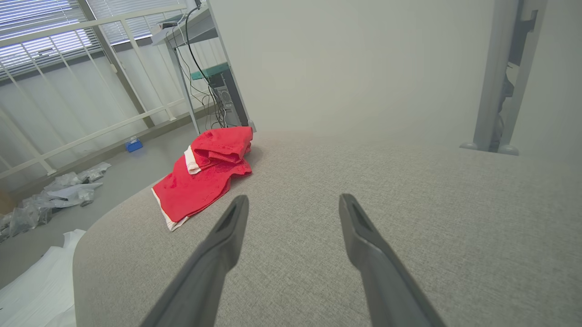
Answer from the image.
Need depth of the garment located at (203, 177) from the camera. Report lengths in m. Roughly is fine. 0.38 m
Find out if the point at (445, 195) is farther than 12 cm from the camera yep
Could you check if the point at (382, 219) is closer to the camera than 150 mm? nope
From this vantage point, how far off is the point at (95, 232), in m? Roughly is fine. 0.39 m
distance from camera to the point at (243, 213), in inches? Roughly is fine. 4 in
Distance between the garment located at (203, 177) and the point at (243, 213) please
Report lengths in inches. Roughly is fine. 12 in
